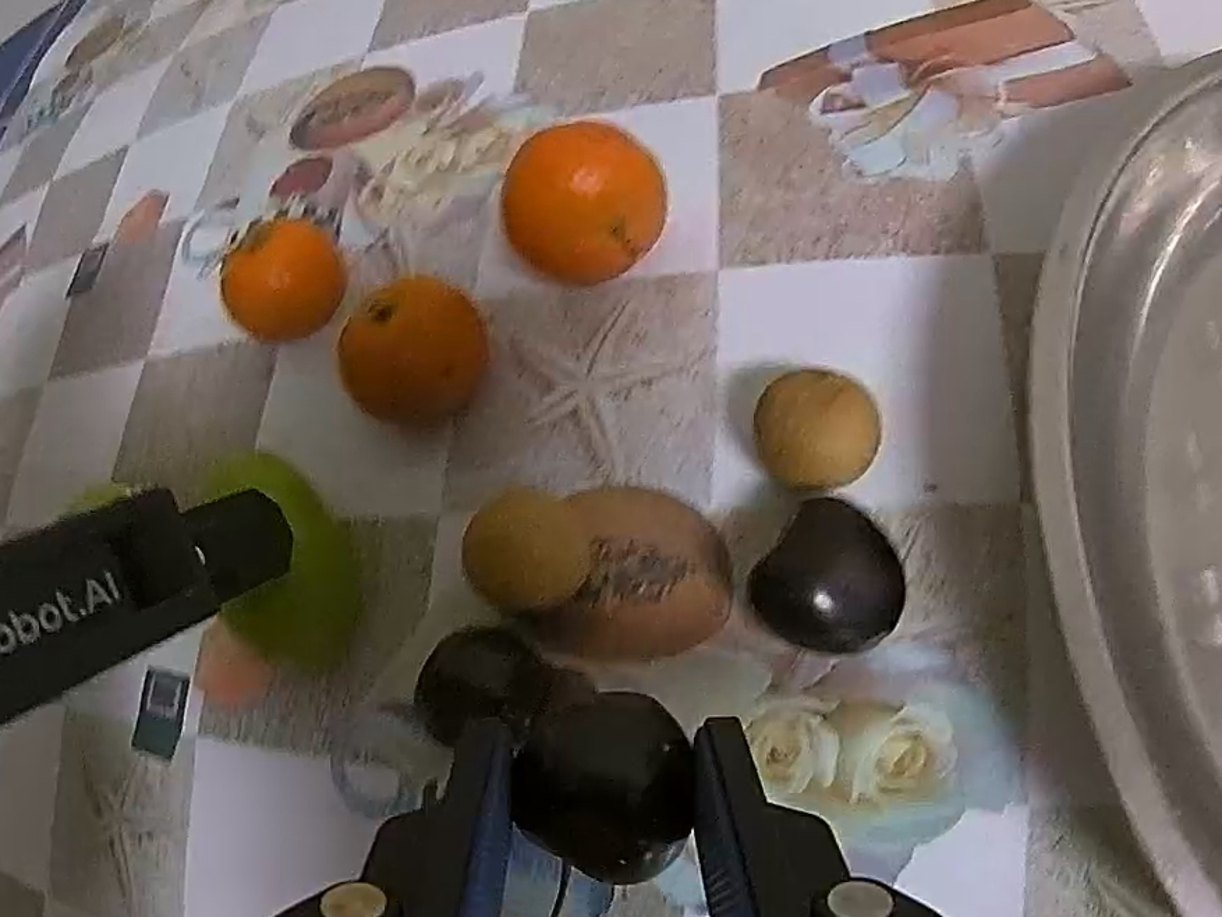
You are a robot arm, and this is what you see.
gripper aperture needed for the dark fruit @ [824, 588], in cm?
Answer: roughly 2.6 centimetres
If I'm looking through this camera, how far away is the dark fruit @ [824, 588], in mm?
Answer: The dark fruit @ [824, 588] sits about 147 millimetres away.
